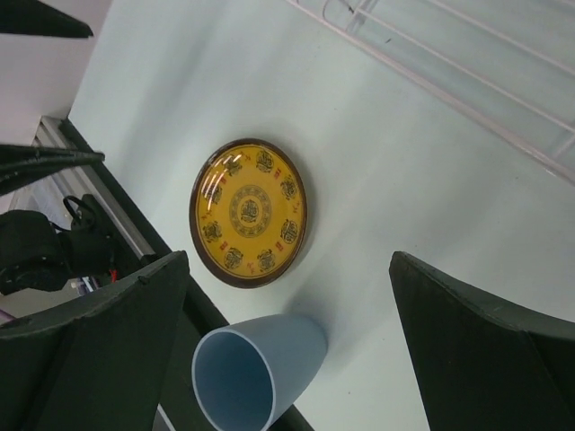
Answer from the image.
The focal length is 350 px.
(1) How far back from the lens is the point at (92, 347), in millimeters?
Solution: Depth: 80 mm.
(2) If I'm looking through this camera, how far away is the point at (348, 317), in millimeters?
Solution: Roughly 315 mm.
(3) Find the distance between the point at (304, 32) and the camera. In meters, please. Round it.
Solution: Roughly 0.35 m from the viewpoint.
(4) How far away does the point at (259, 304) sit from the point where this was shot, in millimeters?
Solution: Somewhere near 368 mm.
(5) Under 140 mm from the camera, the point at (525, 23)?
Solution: no
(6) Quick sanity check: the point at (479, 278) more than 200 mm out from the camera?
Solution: yes
